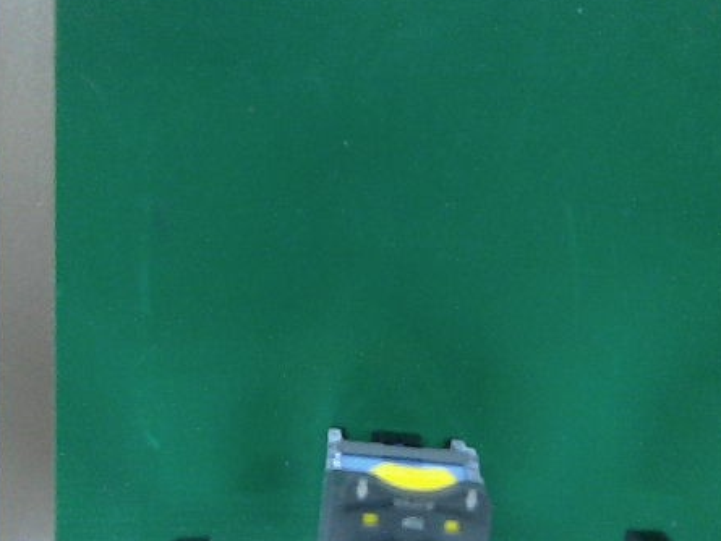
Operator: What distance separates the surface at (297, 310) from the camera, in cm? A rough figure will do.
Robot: The camera is 16 cm from the surface at (297, 310).
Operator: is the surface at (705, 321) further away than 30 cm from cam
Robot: Nope.
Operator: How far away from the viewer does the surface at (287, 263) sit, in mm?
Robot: 155 mm from the camera.
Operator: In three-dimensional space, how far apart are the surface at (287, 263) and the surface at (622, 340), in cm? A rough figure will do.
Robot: Best guess: 7 cm.
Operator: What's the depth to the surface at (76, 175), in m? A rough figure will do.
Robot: It's roughly 0.15 m from the lens.
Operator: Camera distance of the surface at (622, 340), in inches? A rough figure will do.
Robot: Approximately 6 in.
